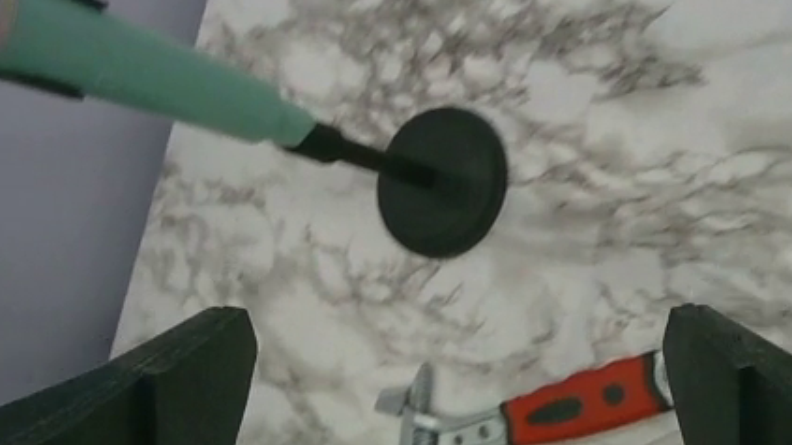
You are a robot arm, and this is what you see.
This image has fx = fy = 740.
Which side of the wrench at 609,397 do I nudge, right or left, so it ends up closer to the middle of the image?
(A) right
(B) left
(A) right

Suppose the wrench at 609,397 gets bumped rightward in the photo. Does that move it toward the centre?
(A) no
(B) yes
(A) no

